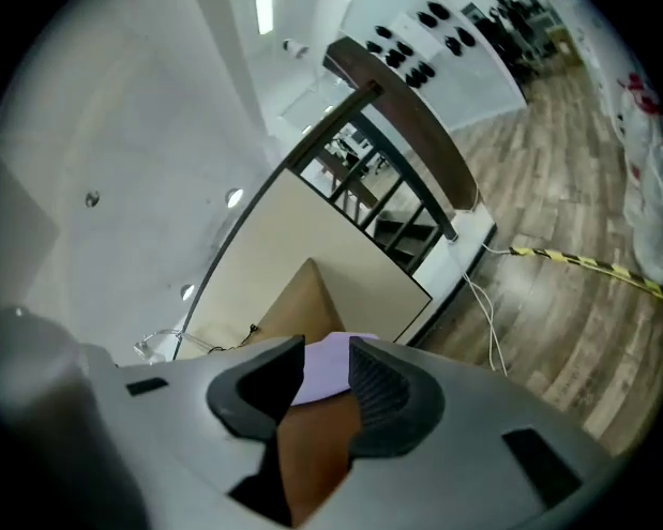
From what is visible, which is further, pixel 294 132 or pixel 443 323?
pixel 294 132

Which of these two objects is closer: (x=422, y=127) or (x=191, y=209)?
(x=422, y=127)

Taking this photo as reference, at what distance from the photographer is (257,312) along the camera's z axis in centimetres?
57.6

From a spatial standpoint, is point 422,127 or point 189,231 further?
point 189,231

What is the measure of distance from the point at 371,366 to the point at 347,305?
1.912 ft

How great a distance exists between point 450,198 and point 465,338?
0.78 metres

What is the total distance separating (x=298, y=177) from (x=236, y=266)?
368 millimetres

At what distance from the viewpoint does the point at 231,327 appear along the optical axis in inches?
22.56

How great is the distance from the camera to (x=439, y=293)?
0.76m

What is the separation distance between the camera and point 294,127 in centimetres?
233.1

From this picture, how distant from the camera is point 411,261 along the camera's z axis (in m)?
0.79

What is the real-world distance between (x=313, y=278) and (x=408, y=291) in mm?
502

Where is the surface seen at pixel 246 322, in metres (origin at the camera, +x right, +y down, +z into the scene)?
(-0.334, 0.232, 0.580)

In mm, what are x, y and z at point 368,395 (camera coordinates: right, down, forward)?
(21, 73, 76)

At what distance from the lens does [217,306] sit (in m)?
0.54

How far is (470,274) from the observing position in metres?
0.72

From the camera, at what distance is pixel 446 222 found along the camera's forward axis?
0.75 meters

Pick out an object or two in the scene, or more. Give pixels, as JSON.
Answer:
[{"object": "lilac cuff", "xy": [325, 376]}]
